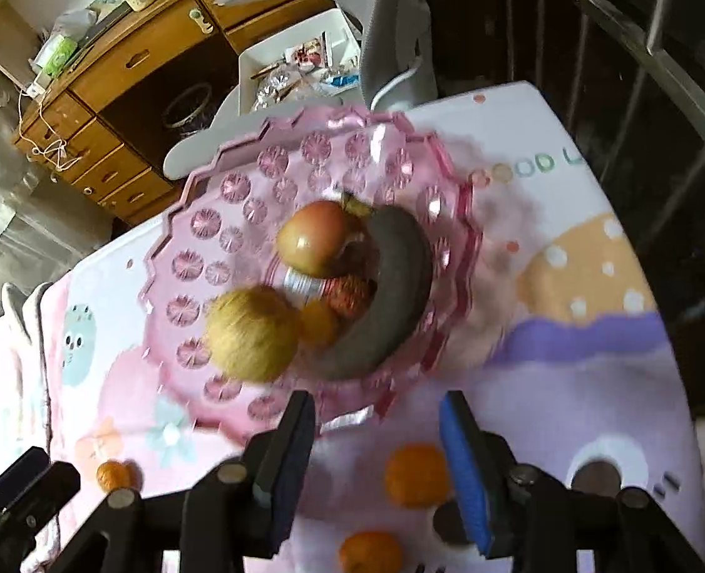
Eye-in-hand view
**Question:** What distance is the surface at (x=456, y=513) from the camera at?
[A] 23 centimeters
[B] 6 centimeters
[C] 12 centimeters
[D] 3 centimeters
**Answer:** [A]

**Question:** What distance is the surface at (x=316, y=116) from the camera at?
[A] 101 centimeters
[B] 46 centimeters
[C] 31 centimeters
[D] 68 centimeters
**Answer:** [C]

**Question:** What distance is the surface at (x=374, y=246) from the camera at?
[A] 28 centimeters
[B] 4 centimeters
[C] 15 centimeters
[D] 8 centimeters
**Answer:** [A]

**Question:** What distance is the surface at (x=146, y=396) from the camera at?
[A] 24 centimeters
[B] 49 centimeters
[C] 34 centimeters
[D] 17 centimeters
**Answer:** [C]

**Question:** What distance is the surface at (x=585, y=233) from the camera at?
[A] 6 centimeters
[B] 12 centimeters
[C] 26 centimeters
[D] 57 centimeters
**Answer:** [C]

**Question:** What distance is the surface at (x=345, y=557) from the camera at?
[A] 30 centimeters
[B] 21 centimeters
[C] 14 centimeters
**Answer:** [B]

